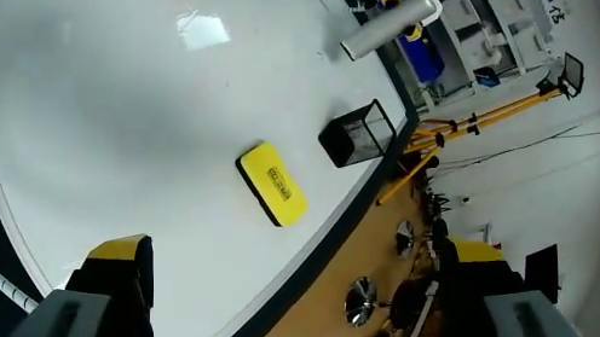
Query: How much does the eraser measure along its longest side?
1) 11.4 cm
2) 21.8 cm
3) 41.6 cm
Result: 1
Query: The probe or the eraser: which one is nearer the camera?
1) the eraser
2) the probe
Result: 1
